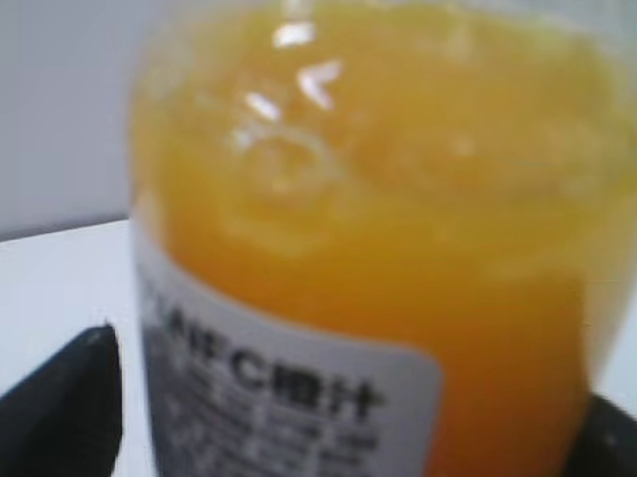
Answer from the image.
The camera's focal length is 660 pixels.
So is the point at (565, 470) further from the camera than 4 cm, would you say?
yes
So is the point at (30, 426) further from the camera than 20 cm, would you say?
no
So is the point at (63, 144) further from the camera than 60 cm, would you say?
no
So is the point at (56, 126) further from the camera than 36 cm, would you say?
no
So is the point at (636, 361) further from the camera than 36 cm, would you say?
no
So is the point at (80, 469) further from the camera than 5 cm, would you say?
yes
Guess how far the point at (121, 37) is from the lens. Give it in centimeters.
23.7
